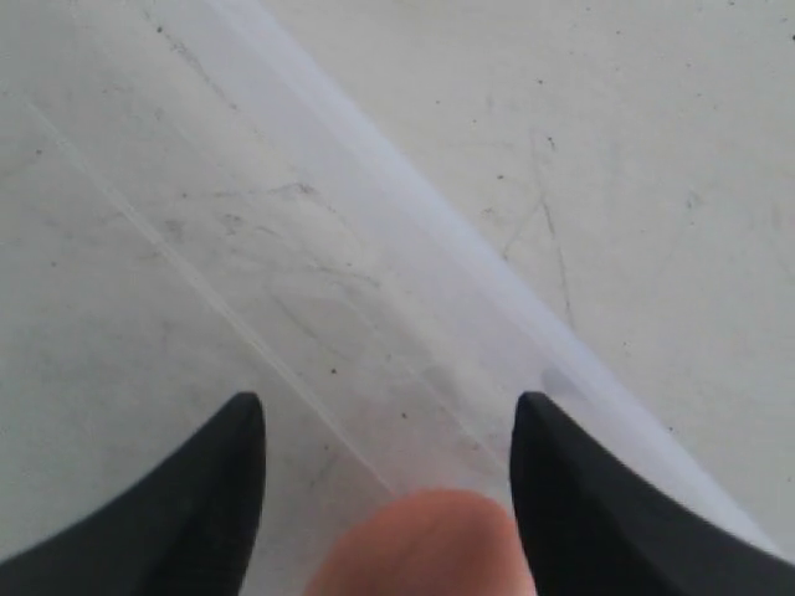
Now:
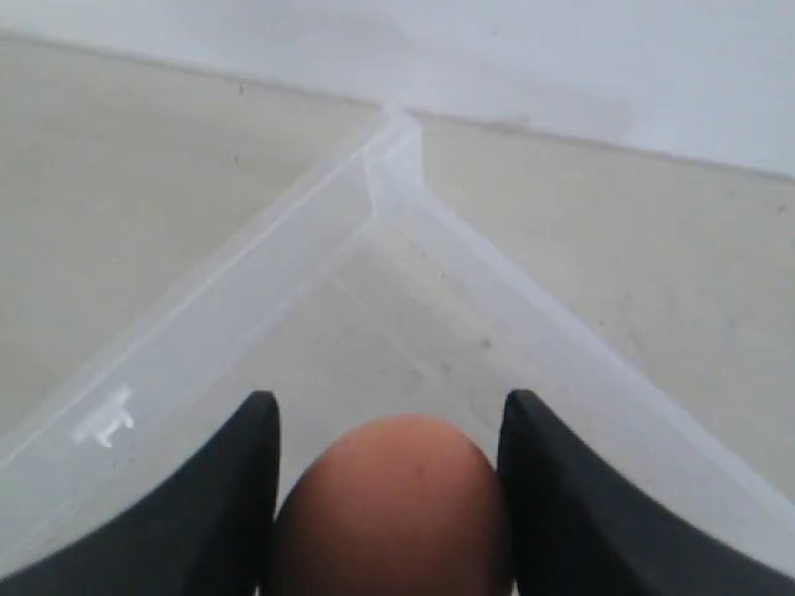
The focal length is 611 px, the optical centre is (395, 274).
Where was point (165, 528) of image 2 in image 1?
on the gripper
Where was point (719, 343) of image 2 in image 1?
[651, 227]
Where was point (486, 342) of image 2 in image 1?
[294, 182]
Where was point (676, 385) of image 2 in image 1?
[576, 284]
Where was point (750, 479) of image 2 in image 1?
[651, 432]
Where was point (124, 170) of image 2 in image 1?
out of view
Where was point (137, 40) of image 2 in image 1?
out of view
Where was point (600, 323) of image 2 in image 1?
[484, 174]
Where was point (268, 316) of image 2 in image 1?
out of view
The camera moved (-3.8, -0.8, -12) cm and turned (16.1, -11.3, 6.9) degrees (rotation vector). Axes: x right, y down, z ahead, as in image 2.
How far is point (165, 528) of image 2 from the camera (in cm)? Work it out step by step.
In image 1: it moves with the camera, so can't triangulate
Depth ~ 7.3 cm
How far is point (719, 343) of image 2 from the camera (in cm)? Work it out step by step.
In image 1: (651, 227)
Lens distortion: small
Without the rotation = (651, 227) rotated by (-16.1, 11.3, -6.9) degrees = (814, 362)
Parallax in x = 814 - 719 = 95 px
Pixels from centre = 814 - 395 = 419 px
Depth = (focal length * move right - pixels from centre * move ahead) / parallax = (611 * (-3.8) - 419 * (-12)) / 95 = (-2321.8 - (-5028)) / 95 = 2706.2 / 95 = 28.5 cm
